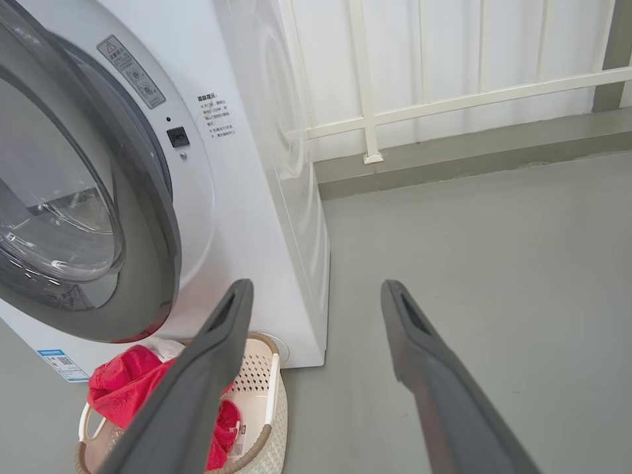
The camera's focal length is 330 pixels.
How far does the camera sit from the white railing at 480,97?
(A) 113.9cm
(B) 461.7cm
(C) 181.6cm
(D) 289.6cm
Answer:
(A) 113.9cm
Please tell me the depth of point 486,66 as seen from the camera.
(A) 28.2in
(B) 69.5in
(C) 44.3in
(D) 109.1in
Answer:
(C) 44.3in
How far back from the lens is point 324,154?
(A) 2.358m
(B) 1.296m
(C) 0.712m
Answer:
(B) 1.296m
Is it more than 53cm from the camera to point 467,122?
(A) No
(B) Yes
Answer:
(B) Yes
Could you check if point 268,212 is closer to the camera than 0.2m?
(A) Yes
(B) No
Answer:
(B) No
